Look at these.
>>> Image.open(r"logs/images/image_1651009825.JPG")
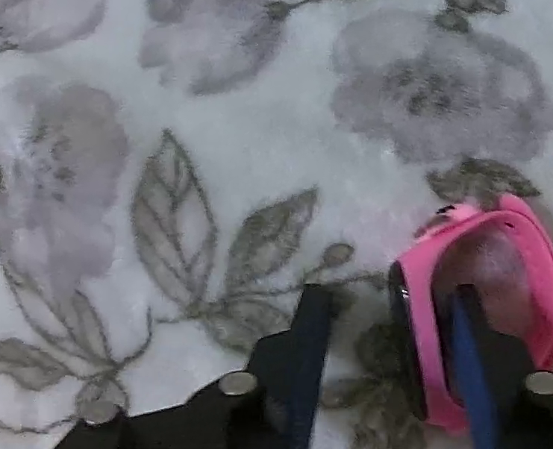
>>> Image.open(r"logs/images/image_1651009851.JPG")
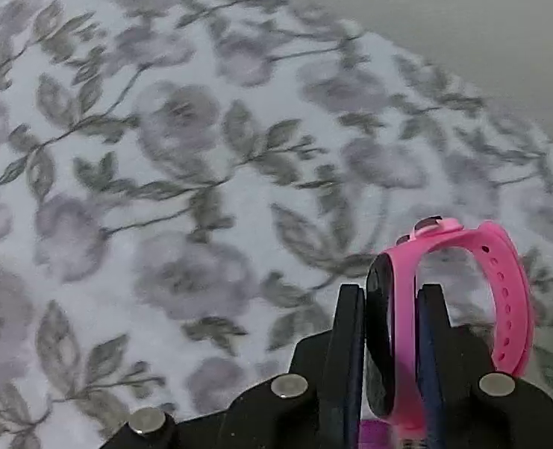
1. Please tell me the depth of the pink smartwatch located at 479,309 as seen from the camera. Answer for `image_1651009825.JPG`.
10.1 cm
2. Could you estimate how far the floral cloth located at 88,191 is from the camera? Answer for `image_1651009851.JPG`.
28.5 cm
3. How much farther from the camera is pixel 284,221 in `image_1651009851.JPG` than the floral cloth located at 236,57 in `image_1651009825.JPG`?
15.8 cm
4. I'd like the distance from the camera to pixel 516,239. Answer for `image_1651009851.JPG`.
32.0 cm
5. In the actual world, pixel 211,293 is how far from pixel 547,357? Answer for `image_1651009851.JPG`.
24.0 cm
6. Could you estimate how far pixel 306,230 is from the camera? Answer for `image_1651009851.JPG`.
30.0 cm
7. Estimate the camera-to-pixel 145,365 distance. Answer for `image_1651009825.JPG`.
13.1 cm
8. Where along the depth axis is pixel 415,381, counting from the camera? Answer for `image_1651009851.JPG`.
10.6 cm
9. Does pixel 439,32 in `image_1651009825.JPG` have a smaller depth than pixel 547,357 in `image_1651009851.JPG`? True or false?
true
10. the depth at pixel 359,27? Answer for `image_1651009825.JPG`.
14.0 cm
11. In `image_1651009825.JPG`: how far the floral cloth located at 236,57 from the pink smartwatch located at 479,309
10.6 cm
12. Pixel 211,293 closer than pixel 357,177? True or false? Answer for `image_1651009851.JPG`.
true
